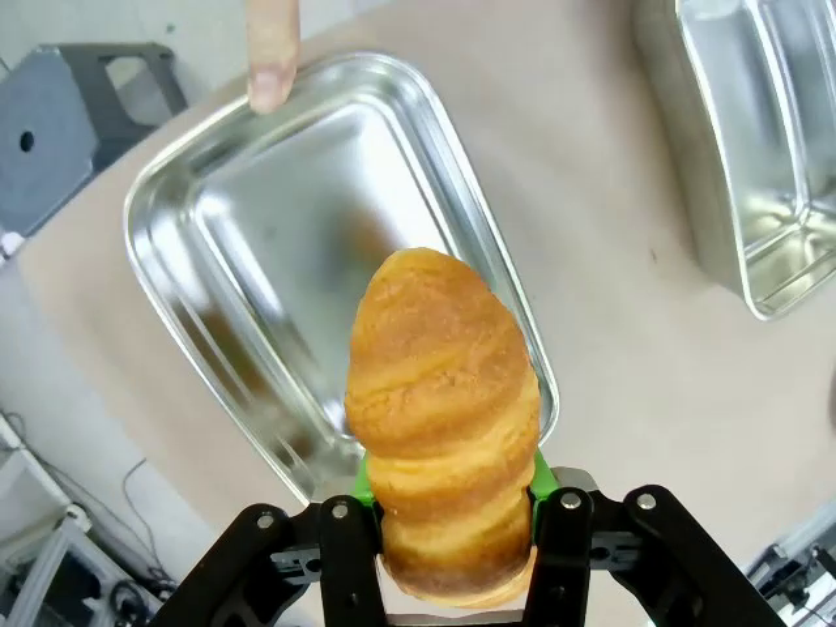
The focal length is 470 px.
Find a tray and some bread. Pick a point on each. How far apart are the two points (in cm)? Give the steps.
Tray: pixel (263, 221), depth ~ 20.7 cm
Bread: pixel (442, 397), depth ~ 9.8 cm
Offset across the image ~ 9.8 cm
Depth offset = 20.7 - 9.8 = 10.9 cm
Distance = sqrt(offset across the image**2 + depth offset**2) = sqrt(9.8**2 + 10.9**2) = 14.7 cm
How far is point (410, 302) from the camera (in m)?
0.101
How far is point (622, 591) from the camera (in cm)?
36.6
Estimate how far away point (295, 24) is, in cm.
12.0
